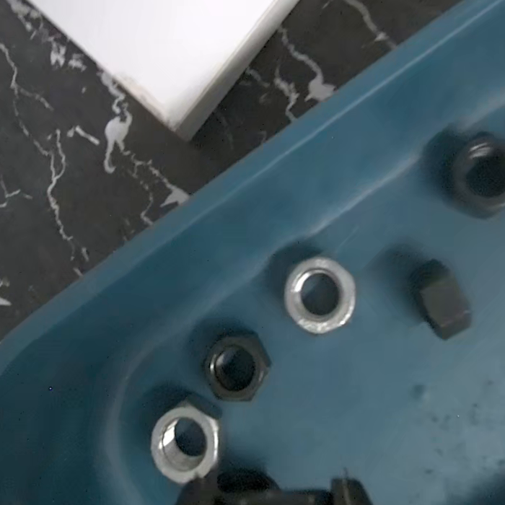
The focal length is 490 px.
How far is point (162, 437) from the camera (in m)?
0.169
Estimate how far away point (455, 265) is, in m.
0.169
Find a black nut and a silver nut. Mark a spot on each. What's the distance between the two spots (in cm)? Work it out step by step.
Black nut: at (444, 302), depth ≈ 15.0 cm
Silver nut: at (184, 444), depth ≈ 17.5 cm
Offset in the image plane ≈ 9.9 cm
Depth offset = 17.5 − 15.0 = 2.5 cm
Straight-line distance = √(offset in the image plane² + depth offset²) = √(9.9² + 2.5²) = 10.2 cm
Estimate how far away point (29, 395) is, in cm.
13.7
